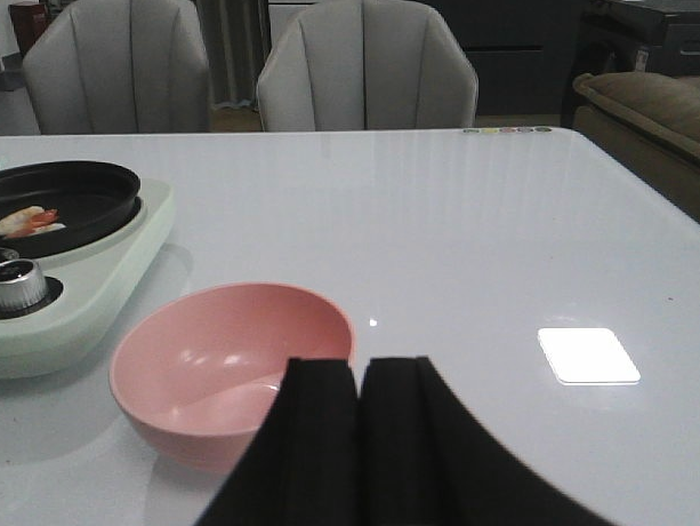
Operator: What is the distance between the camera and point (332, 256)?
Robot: Approximately 53.5 cm.
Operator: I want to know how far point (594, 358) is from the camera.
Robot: Approximately 40.1 cm.
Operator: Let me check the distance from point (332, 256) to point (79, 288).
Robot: Approximately 23.0 cm.
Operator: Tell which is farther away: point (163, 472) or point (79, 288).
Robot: Point (79, 288).
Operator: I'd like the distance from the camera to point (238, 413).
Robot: Approximately 34.0 cm.
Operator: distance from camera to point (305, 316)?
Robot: Approximately 37.0 cm.
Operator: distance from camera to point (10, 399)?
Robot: Approximately 37.0 cm.
